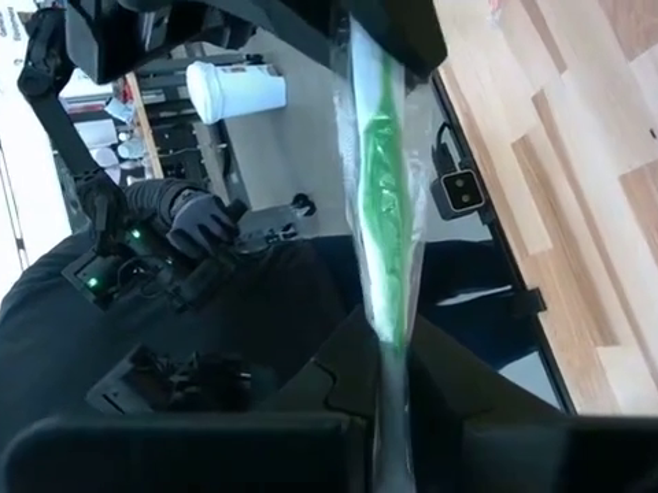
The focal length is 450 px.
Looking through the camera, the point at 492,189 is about 483 mm away.
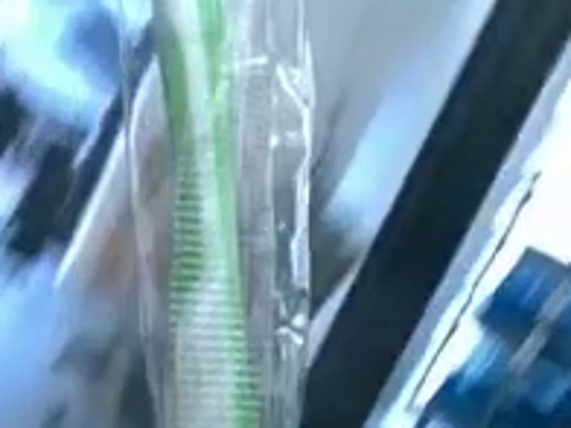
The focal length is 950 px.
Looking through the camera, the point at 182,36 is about 90 mm away.
